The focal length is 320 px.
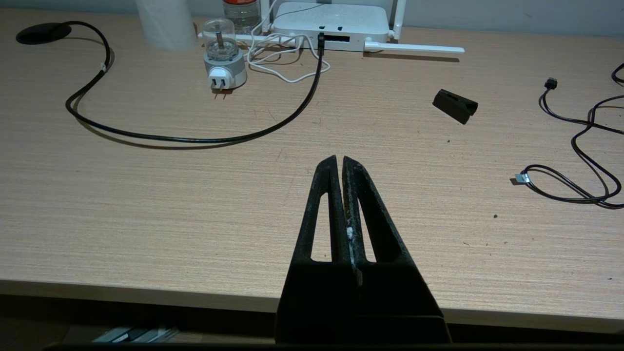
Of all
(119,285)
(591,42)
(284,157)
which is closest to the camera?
(119,285)

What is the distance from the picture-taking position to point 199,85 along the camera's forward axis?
1.570 feet

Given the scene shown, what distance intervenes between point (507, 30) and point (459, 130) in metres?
0.38

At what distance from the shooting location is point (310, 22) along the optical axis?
54.7 centimetres

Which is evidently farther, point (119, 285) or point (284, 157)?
point (284, 157)

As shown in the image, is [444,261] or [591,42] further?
[591,42]

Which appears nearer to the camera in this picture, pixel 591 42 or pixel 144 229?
pixel 144 229

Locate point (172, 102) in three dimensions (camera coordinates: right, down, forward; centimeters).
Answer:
(-20.1, -11.2, 45.0)

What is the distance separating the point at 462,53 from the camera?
1.821ft

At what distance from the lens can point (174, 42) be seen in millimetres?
546

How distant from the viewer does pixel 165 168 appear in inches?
14.35

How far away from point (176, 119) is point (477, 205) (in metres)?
0.39

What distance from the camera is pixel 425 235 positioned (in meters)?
0.31

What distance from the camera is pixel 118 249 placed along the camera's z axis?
0.29 meters

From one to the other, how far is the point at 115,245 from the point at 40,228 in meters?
0.08

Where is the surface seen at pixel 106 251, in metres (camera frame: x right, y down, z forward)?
(-0.192, 0.066, 0.291)

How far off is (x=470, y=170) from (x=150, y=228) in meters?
0.36

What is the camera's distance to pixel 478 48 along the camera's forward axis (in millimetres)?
569

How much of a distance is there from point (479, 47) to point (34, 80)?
74.5 cm

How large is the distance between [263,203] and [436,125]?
0.844 ft

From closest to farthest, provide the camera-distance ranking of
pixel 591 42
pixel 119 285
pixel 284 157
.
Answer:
pixel 119 285 < pixel 284 157 < pixel 591 42

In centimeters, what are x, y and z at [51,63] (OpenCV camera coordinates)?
(-43.4, -19.5, 51.7)

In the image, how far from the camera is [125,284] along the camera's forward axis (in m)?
0.27
